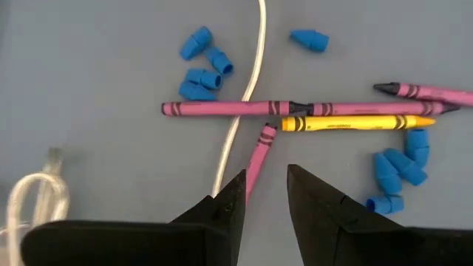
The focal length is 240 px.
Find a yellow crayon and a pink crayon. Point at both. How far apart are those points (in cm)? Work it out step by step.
Yellow crayon: pixel (363, 122), depth ≈ 14.2 cm
Pink crayon: pixel (268, 107), depth ≈ 14.0 cm
Gap in the image plane ≈ 5.8 cm
Depth gap = 14.2 - 14.0 = 0.2 cm
Straight-line distance = √(gap in the image plane² + depth gap²) = √(5.8² + 0.2²) = 5.8 cm
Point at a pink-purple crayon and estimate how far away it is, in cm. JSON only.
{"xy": [403, 89], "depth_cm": 14.5}
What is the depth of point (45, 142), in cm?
15.7
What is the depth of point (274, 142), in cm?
15.1
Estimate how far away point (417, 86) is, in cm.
14.5
